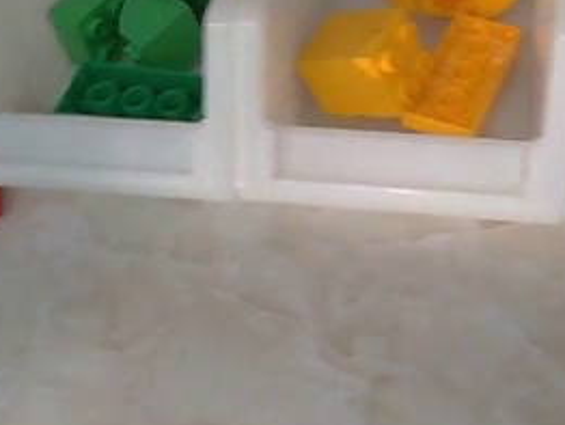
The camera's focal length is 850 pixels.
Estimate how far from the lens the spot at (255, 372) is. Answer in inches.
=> 12.2
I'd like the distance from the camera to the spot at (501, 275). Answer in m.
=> 0.317
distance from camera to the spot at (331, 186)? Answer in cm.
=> 31.2
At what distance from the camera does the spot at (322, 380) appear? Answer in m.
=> 0.304
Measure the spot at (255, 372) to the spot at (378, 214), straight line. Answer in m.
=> 0.082
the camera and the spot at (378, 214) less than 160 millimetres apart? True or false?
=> false
